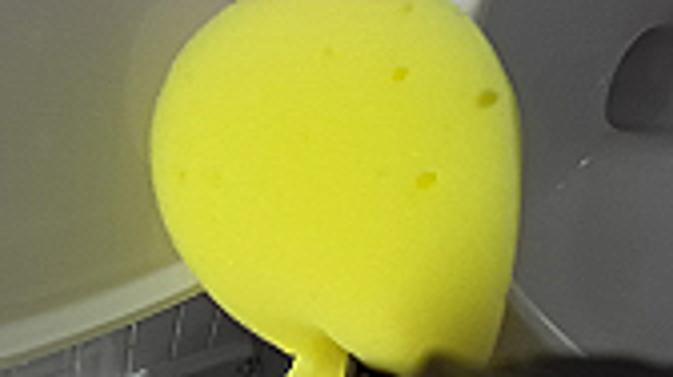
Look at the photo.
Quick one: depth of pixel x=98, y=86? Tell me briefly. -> Pixel x=98, y=86 appears at a camera distance of 0.149 meters.
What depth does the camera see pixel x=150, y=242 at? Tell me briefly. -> Pixel x=150, y=242 lies at roughly 0.181 meters from the camera.
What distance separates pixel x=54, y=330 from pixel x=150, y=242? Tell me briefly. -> The distance of pixel x=54, y=330 from pixel x=150, y=242 is about 0.055 meters.
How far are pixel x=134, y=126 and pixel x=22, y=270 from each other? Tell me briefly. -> Pixel x=134, y=126 and pixel x=22, y=270 sit about 0.082 meters from each other.
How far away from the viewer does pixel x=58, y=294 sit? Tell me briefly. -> The z-distance from the camera to pixel x=58, y=294 is 0.166 meters.
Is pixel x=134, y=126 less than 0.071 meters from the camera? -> no
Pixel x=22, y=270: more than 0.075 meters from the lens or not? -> yes
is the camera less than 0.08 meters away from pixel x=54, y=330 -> no
